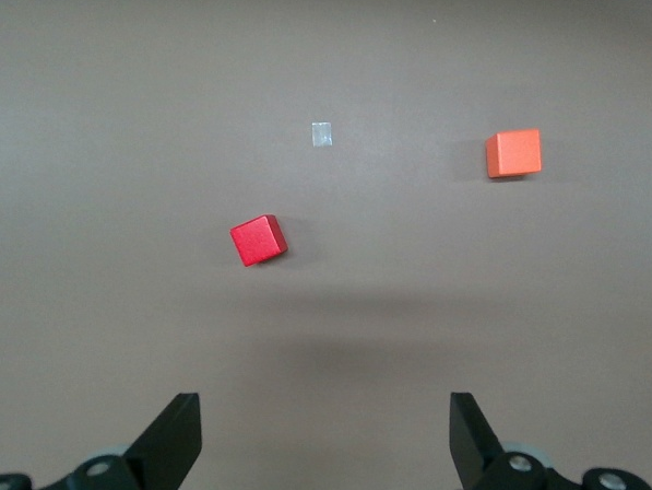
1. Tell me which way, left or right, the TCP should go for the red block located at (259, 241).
left
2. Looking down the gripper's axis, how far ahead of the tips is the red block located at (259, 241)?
0.346 m
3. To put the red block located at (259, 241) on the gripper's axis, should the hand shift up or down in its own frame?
up
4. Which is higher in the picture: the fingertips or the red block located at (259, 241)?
the red block located at (259, 241)
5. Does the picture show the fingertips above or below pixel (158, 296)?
below
